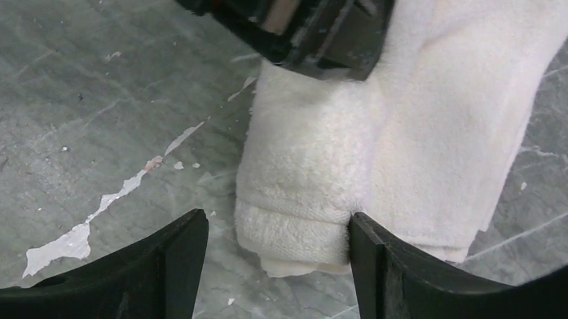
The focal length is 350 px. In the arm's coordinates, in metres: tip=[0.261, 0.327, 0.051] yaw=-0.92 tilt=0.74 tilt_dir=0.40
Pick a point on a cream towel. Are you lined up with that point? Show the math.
Cream towel: pixel (391, 146)
Where the gripper would land if it went straight down: (275, 217)
Gap right in the picture ≈ 0.065 m
Gap up in the picture ≈ 0.028 m
Picture right, in the arm's axes = (cos(yaw), sin(yaw)) = (cos(-0.92), sin(-0.92)) = (0.606, -0.796)
Picture up, in the arm's axes = (-sin(yaw), cos(yaw)) = (0.796, 0.606)
Move = gap right * picture right + gap up * picture up = 0.065 * (0.606, -0.796) + 0.028 * (0.796, 0.606) = (0.062, -0.035) m
Target = tip + move = (0.261, 0.327) + (0.062, -0.035) = (0.323, 0.292) m
Length of the move = sqrt(0.062^2 + (-0.035)^2) = 0.071 m
Lined up (within 0.02 m)? 0.071 >= 0.02, so no
